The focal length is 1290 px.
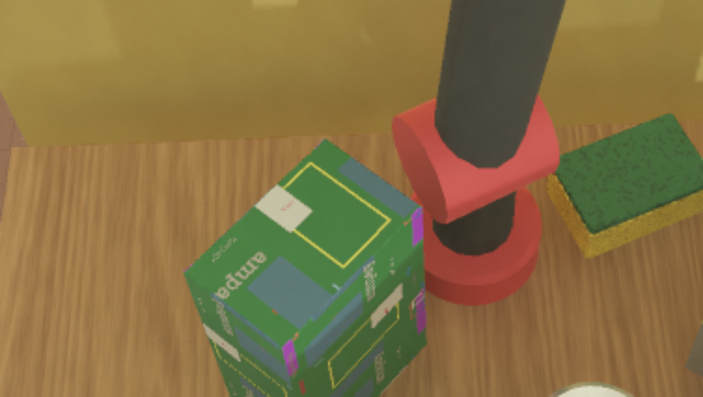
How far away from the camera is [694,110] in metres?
0.916

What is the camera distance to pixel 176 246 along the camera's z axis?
827mm

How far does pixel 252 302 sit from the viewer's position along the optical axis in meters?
0.618

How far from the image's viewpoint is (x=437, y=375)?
769mm

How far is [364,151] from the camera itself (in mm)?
855

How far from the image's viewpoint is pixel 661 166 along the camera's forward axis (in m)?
0.791

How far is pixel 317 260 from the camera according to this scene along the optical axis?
2.060 ft
